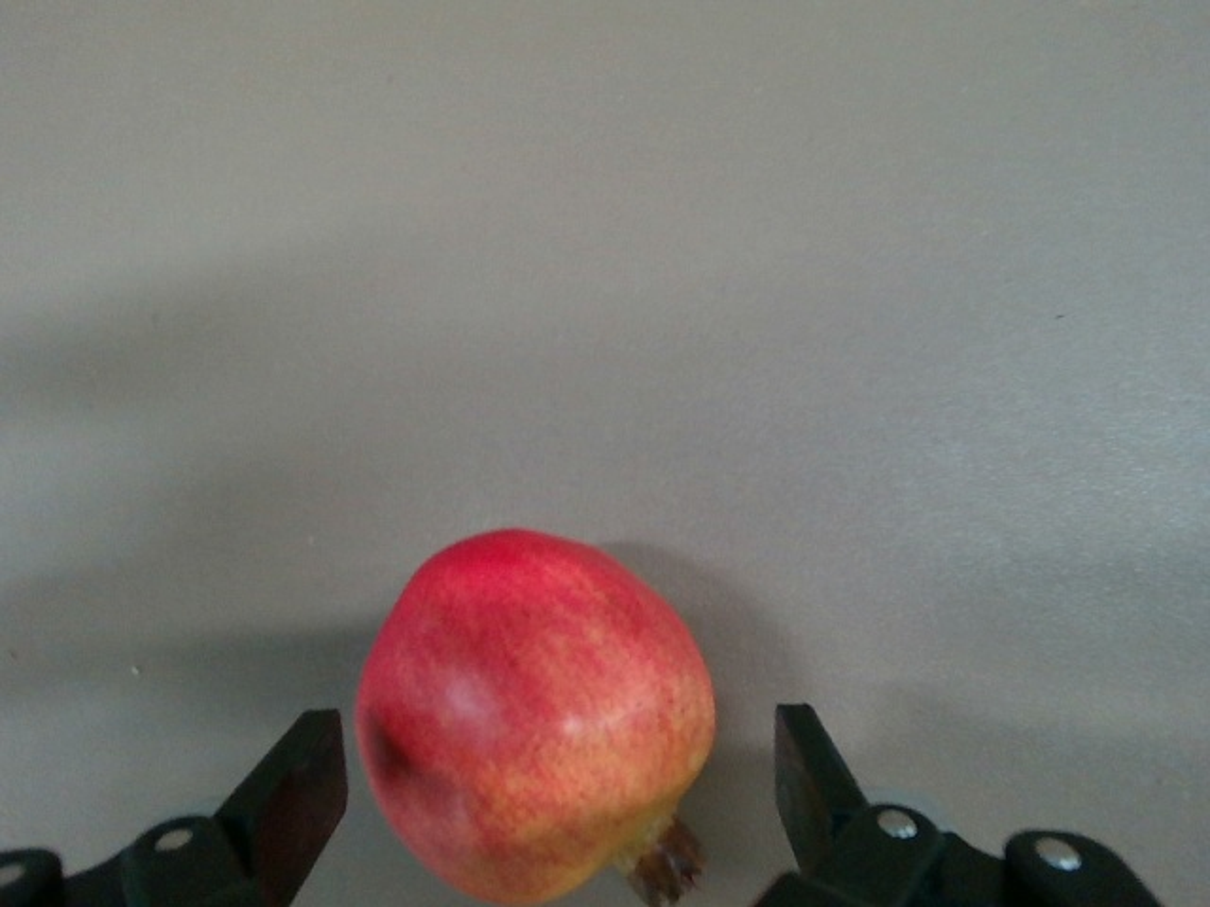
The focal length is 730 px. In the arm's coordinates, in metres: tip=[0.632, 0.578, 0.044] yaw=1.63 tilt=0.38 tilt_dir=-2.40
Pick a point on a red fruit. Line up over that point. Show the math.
Red fruit: pixel (537, 715)
Going straight down, the gripper lands at: (561, 722)
Offset right in the picture ≈ 0.004 m
Offset up in the picture ≈ 0.007 m
Picture right, in the arm's axes = (cos(yaw), sin(yaw)) = (cos(1.63), sin(1.63)) = (-0.059, 0.998)
Picture up, in the arm's axes = (-sin(yaw), cos(yaw)) = (-0.998, -0.059)
Move = offset right × picture right + offset up × picture up = 0.004 × (-0.059, 0.998) + 0.007 × (-0.998, -0.059) = (-0.007, 0.004) m
New position = tip + move = (0.632, 0.578) + (-0.007, 0.004) = (0.625, 0.582) m
Length of the move = √((-0.007)² + 0.004²) = 0.008 m
Lined up before moving (within 0.02 m)? 0.008 < 0.02, so yes
